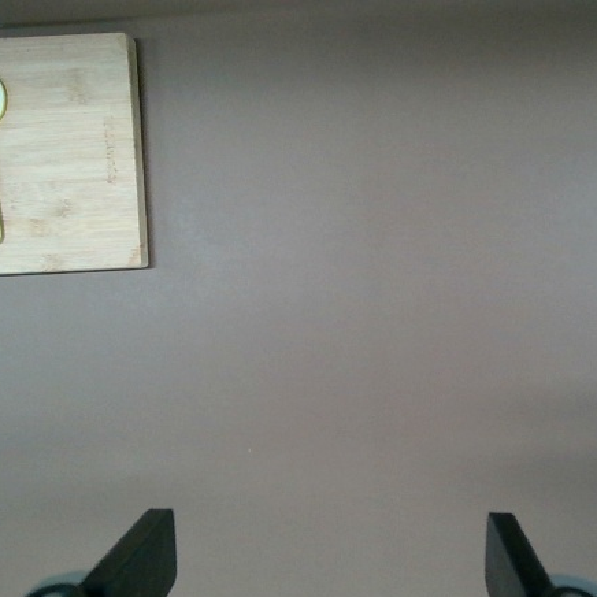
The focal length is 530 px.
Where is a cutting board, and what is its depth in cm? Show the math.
Position in the image: (65, 140)
Edges: (28, 38), (39, 272)
Span in the image = √((39 - 28)² + (272 - 38)²) = 234 px
Physical span ≈ 24.3 cm
Depth = focal length × physical span / span in the image = 530 × 24.3 / 234 = 55.0 cm
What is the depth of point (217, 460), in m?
0.576
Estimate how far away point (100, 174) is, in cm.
55.0
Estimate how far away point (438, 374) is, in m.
0.560
